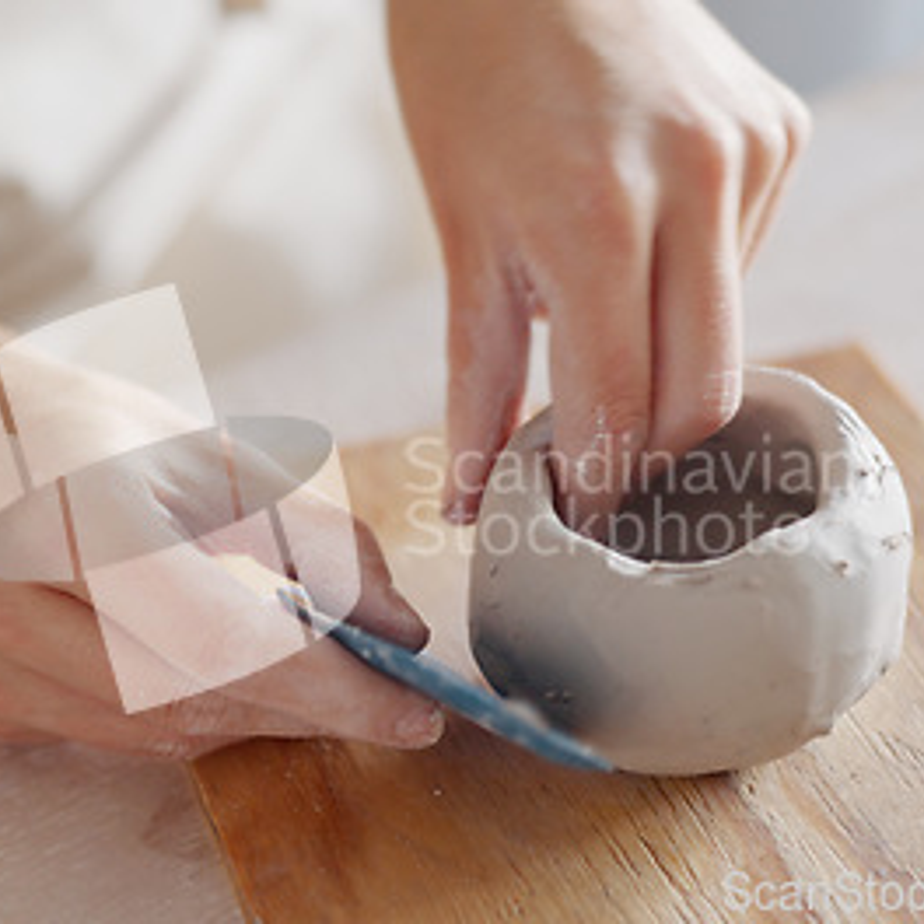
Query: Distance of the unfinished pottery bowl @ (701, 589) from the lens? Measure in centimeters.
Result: I'd say 51.3 cm.
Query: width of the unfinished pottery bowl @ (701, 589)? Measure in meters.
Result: Probably around 0.090 m.
